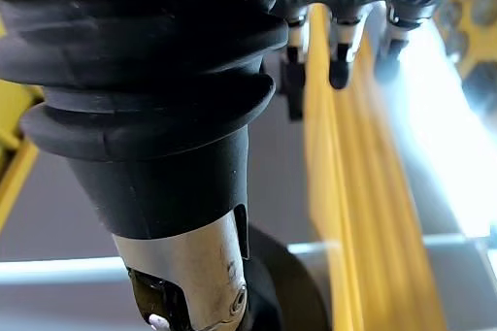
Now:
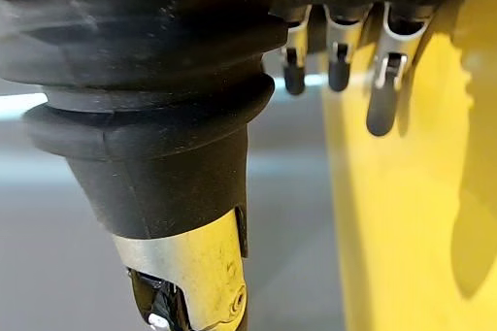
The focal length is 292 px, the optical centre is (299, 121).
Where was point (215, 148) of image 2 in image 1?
on the gripper
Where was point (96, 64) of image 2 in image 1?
on the gripper
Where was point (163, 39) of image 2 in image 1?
on the gripper
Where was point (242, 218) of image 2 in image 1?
on the gripper
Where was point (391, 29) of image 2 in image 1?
on the gripper
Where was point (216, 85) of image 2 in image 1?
on the gripper
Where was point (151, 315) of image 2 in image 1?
on the gripper
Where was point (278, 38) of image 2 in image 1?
on the gripper
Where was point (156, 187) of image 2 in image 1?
on the gripper
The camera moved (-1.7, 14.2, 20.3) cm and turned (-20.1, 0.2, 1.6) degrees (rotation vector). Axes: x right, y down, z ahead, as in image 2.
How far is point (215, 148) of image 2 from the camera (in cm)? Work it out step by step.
In image 1: it moves with the camera, so can't triangulate
Depth ≈ 6.7 cm
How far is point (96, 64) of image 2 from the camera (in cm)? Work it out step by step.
In image 1: it moves with the camera, so can't triangulate
Depth ≈ 4.8 cm
